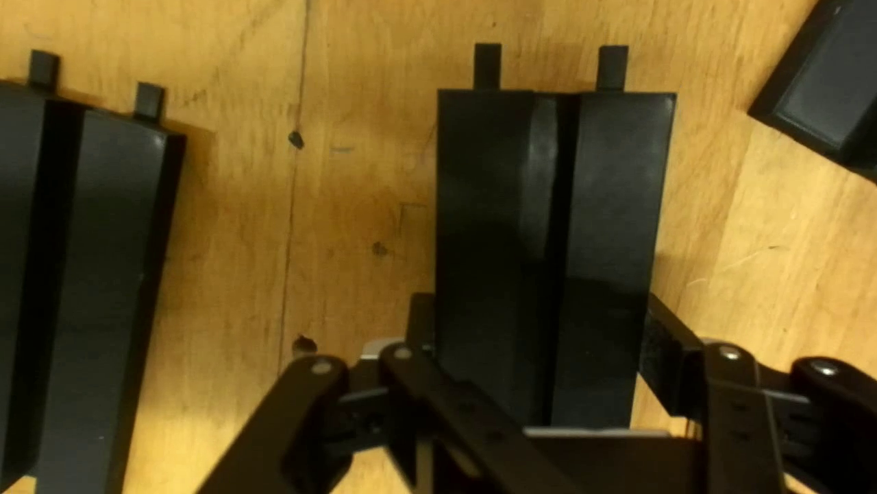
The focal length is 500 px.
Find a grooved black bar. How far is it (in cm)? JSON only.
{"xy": [625, 119], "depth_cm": 12.5}
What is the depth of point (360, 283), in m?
0.184
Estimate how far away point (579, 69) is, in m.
0.166
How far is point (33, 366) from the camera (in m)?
0.181
